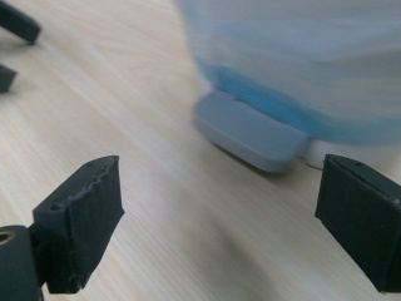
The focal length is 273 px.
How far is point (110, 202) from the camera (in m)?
0.082
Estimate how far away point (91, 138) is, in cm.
19.2
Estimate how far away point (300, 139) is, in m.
0.150
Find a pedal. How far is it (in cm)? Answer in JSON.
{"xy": [251, 133], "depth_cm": 15.3}
